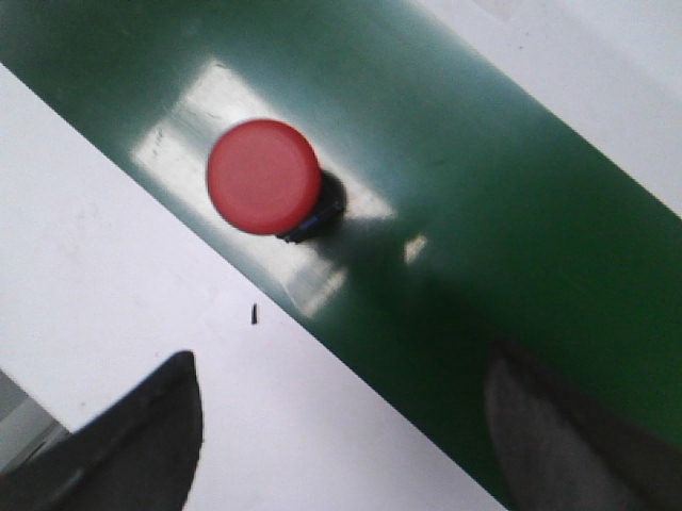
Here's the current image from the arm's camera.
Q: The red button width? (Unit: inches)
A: 1.2 inches
